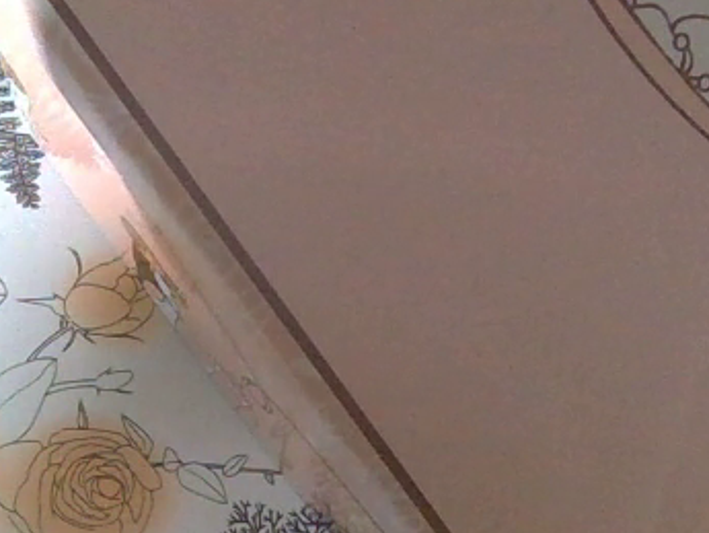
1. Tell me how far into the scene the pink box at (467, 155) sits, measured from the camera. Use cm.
9.8
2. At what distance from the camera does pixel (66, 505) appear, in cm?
15.6
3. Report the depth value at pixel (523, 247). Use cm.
9.7
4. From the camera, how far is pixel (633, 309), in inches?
3.9
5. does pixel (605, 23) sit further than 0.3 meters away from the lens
no
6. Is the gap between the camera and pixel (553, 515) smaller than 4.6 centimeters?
no
